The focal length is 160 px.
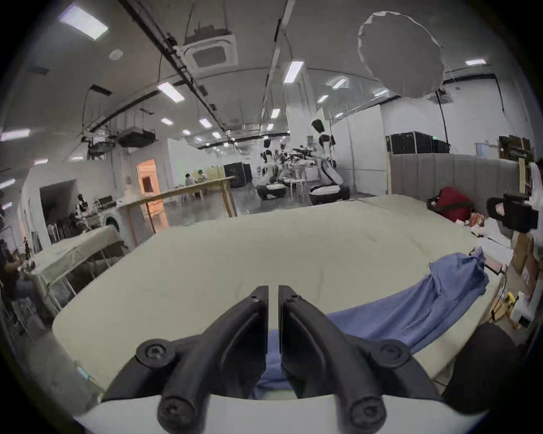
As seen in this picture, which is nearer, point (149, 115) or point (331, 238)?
point (331, 238)

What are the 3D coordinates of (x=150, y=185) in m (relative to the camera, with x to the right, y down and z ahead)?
(-5.505, -1.442, 5.837)

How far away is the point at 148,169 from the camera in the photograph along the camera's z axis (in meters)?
5.62

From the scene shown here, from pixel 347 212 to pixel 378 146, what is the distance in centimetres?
238.1

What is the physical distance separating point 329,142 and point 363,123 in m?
1.10

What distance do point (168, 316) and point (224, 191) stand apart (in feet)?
5.54

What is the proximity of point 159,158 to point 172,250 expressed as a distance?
276.92 inches

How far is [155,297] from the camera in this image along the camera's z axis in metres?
0.37

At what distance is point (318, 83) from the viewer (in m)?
5.69

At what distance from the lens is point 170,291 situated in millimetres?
399

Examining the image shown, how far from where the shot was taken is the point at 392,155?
1.04 m

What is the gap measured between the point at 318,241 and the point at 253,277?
29.5 cm

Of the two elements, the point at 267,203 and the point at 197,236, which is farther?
the point at 267,203

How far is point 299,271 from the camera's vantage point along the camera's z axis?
0.45 metres

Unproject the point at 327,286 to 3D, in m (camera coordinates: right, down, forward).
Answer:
(0.140, 0.172, 0.366)

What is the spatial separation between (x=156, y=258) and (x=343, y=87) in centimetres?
960.6

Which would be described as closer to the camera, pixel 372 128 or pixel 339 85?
pixel 372 128

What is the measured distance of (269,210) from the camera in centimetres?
309.4

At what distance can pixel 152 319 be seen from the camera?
281 mm

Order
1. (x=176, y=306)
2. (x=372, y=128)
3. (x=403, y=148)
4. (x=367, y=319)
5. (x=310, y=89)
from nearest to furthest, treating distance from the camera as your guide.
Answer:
(x=367, y=319)
(x=176, y=306)
(x=372, y=128)
(x=403, y=148)
(x=310, y=89)

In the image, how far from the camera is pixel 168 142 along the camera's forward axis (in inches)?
217.34

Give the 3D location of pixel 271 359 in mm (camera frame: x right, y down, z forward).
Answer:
(-1, 201, 169)

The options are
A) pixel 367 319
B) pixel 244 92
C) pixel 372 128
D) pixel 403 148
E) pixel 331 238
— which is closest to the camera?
pixel 367 319
